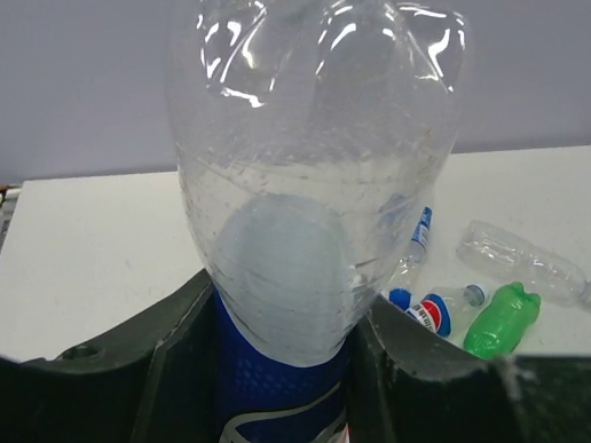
Operator: How far away does the spot at pixel (x=67, y=36) sit from the point where this was shot in meters? Number only.
Robot: 0.591
Operator: What depth would a depth sensor at the camera report for the spot at pixel (x=164, y=341) in meters? Number only.
Robot: 0.079
Operator: What's the as-the-crow-flies distance from the spot at pixel (x=164, y=341) to the spot at pixel (x=457, y=237) in meters? Number only.
Robot: 0.709
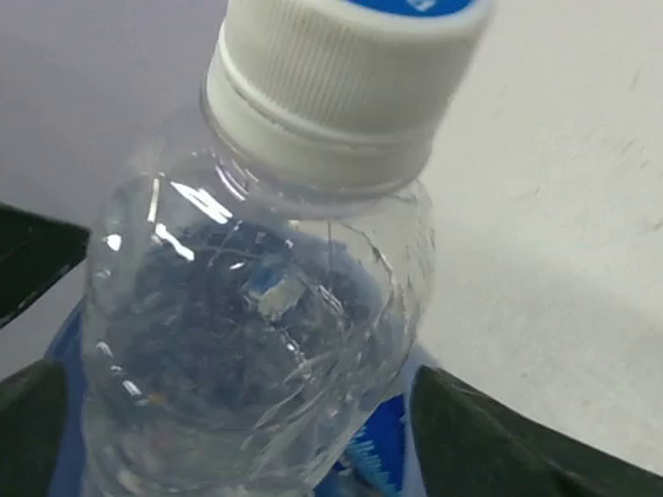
Operator: How far away does the spot at pixel (x=481, y=93) sit from the point where this was shot in meters? Number only.
Robot: 0.641
Operator: What depth would a depth sensor at the camera report for the spot at pixel (x=68, y=33) in meters? Number only.
Robot: 0.524
Operator: What's the as-the-crow-flies distance from the spot at pixel (x=448, y=249) to the spot at pixel (x=43, y=368) in meters? Number only.
Robot: 0.485
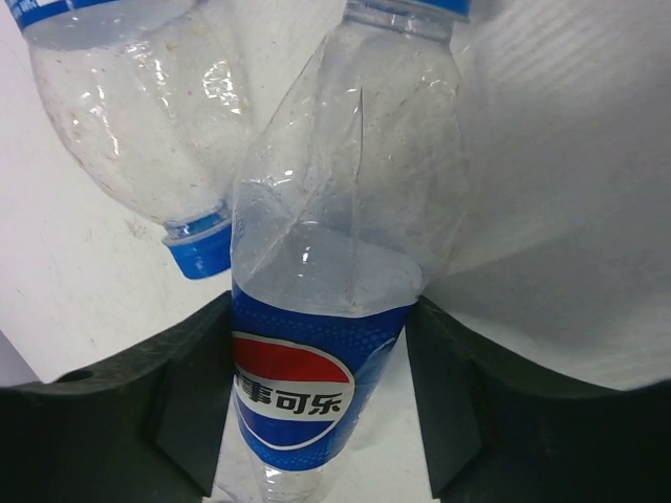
Operator: How far away does the spot at pixel (x=223, y=480) sit from the point where this was shot in meters? Number only.
Robot: 0.347
Operator: What depth would a depth sensor at the camera report for the spot at pixel (x=663, y=225) in meters? Number only.
Robot: 0.101
Operator: What's the as-the-crow-flies distance from the spot at pixel (x=539, y=392) to the spot at pixel (x=221, y=107) in meters? Number only.
Robot: 0.140
